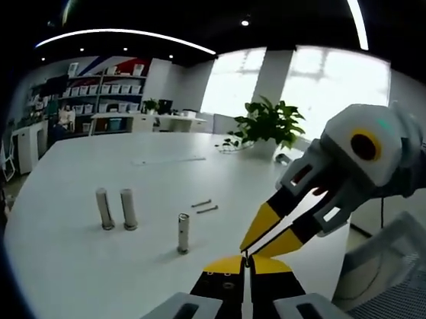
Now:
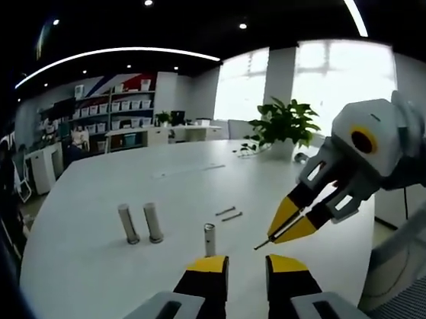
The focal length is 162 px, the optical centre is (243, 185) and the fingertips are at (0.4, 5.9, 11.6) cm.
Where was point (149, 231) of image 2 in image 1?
[124, 218]
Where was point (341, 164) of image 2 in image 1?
[329, 170]
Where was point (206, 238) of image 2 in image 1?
[179, 228]
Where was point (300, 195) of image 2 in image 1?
[281, 201]
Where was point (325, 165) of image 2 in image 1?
[312, 170]
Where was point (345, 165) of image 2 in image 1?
[334, 172]
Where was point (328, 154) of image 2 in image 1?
[315, 158]
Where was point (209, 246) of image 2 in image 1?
[182, 237]
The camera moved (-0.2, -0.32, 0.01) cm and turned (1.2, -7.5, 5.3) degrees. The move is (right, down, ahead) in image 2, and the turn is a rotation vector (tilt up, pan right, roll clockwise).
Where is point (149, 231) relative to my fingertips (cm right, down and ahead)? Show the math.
Same point in image 1: (124, 218)
Lens distortion: too large to triangulate
Estimated depth ≈ 21.9 cm
Right of the camera ≈ -14.9 cm
Down from the camera ≈ 7.3 cm
Offset = (right, down, depth) − fingertips = (-14.9, 7.3, 21.9) − (0.4, 5.9, 11.6) = (-15.3, 1.4, 10.3) cm
Would closing now pinch that exact spot? no
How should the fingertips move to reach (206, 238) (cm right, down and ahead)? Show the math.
Same point in image 1: (179, 228)
Lens distortion: small
With the camera's turn undone = (179, 228) rotated by (-1.2, 7.5, -5.3) degrees = (206, 234)
Parallax in y = 234 − 238 = -4 px, too small to triangulate
Estimated depth ≈ 19.4 cm
Right of the camera ≈ -4.7 cm
Down from the camera ≈ 6.7 cm
Offset = (right, down, depth) − fingertips = (-4.7, 6.7, 19.4) − (0.4, 5.9, 11.6) = (-5.1, 0.8, 7.8) cm
Would closing now pinch that exact spot? no
